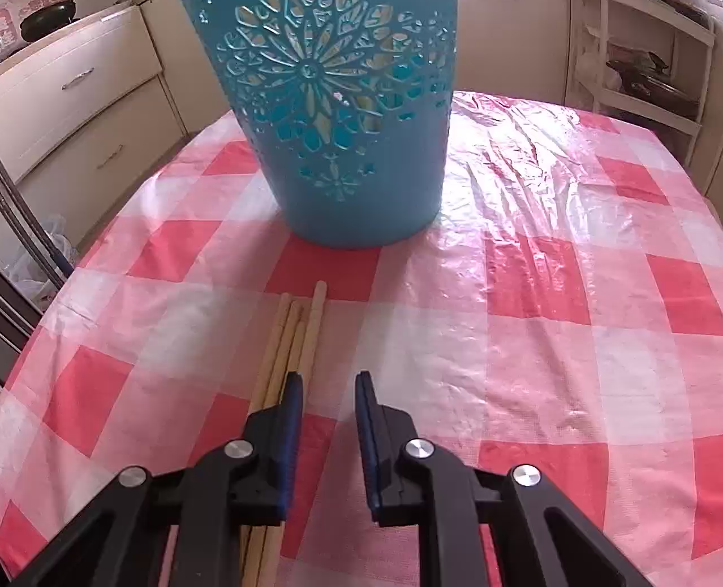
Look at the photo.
Measured from the camera, the spot at pixel (x=605, y=320) is 138 mm away.
Measured from the camera, the spot at pixel (x=276, y=499) is 65 mm away.
Measured from the camera, the spot at pixel (x=503, y=227) is 183 mm away.
Measured from the camera, the spot at pixel (x=494, y=506) is 64 mm away.
Measured from the camera, the spot at pixel (x=361, y=81) is 110 mm away.
